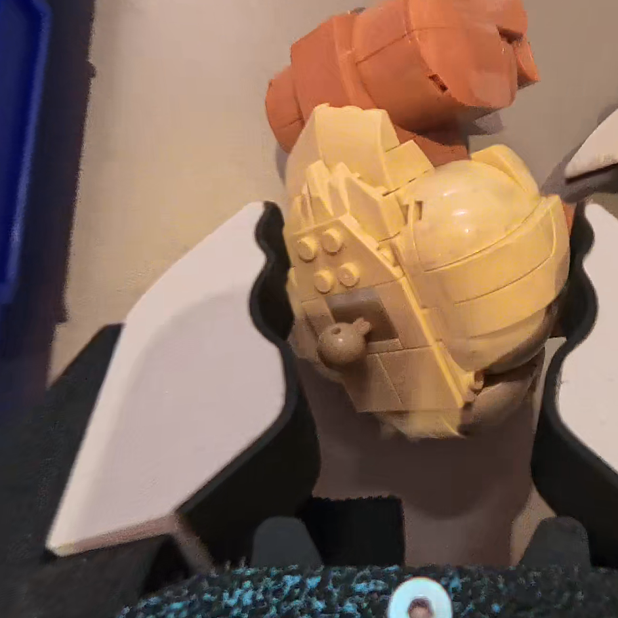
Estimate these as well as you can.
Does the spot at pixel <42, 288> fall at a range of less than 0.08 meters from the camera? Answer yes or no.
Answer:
No
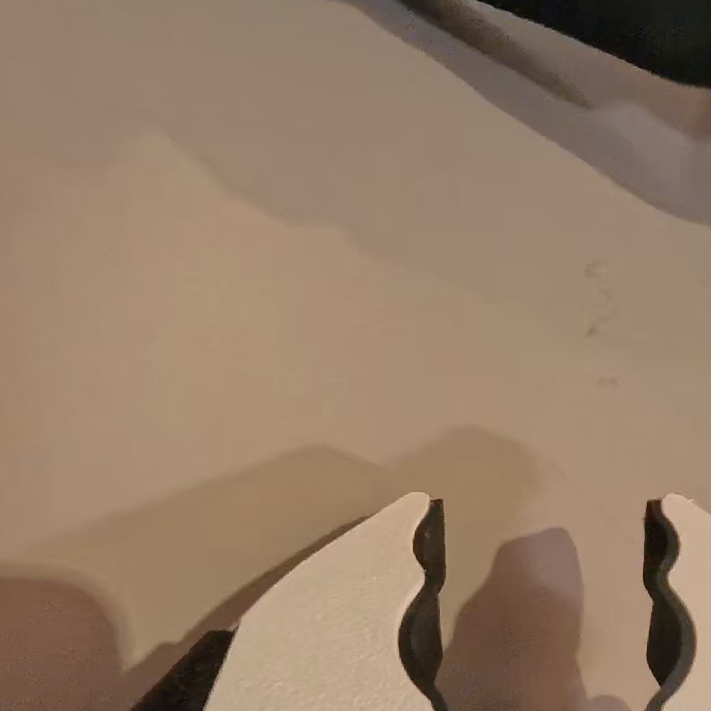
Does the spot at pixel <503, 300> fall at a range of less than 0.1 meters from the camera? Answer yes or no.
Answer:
No
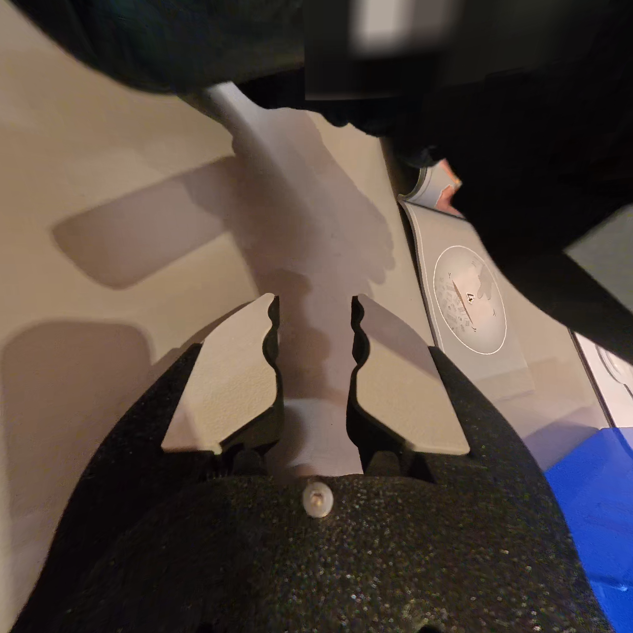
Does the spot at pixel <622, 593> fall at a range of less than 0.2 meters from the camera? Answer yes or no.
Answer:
Yes
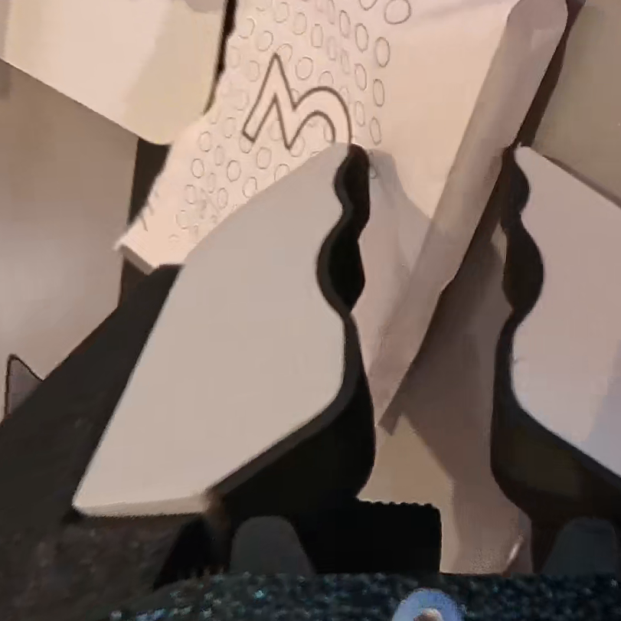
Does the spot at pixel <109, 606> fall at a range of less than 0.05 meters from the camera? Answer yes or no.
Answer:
No
